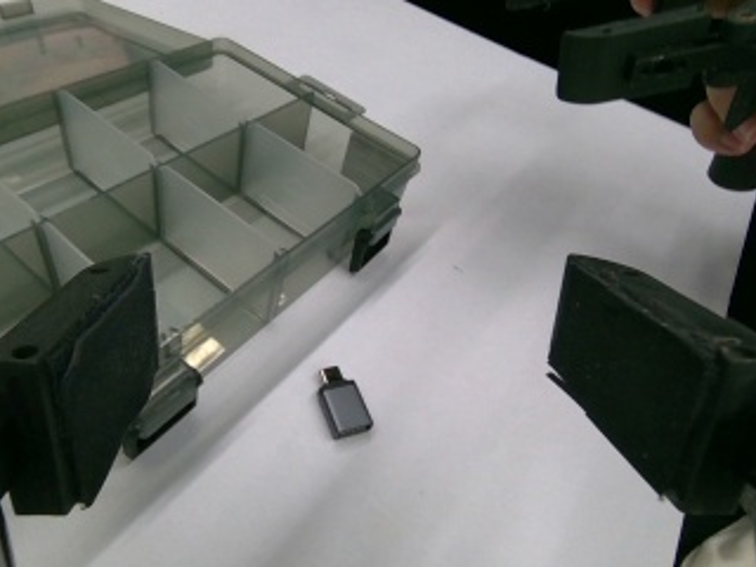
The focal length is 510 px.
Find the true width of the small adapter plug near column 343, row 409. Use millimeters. Approximately 15 mm.
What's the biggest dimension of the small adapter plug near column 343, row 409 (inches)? Approximately 1 in.
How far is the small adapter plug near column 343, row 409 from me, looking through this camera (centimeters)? Approximately 18 cm.
